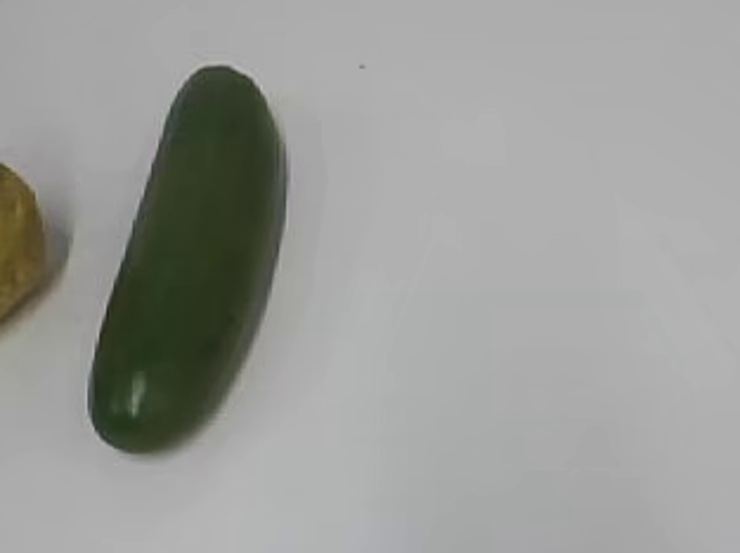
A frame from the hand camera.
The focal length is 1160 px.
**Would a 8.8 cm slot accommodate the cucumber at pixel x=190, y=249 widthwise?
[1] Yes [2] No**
[1] Yes

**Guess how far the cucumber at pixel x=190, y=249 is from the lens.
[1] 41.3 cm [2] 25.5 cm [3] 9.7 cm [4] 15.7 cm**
[1] 41.3 cm

